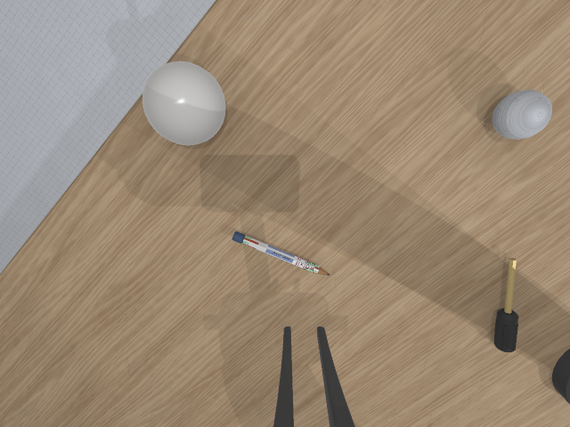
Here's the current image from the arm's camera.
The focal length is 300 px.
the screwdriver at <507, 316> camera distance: 0.286 meters.
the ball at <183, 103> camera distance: 0.190 meters.
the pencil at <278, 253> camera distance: 0.274 meters.
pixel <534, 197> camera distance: 0.265 meters.
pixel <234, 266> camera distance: 0.287 meters.
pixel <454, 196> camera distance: 0.265 meters.
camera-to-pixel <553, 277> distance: 0.289 meters.
